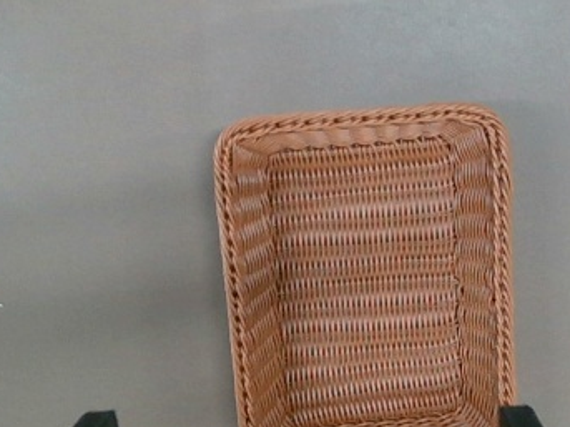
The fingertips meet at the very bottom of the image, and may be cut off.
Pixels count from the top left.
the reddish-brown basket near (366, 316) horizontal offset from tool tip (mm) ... right by 27
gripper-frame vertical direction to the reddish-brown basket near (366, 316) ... down
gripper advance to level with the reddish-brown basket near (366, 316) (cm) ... 43
